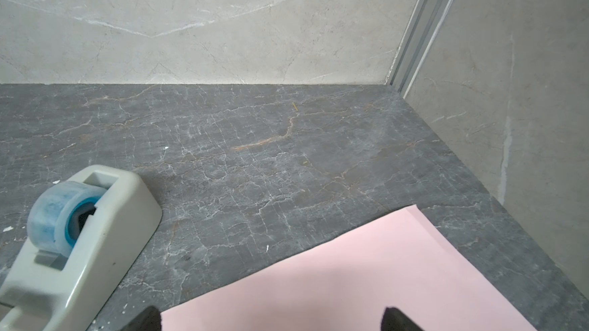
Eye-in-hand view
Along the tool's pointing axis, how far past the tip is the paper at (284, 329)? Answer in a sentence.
Ignoring sideways offset, the paper is ahead of the fingertips along the approach axis by 3.9 cm.
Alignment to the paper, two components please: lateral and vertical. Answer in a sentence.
Centering the claw on the paper means moving it 0.9 cm right and 6.9 cm down.
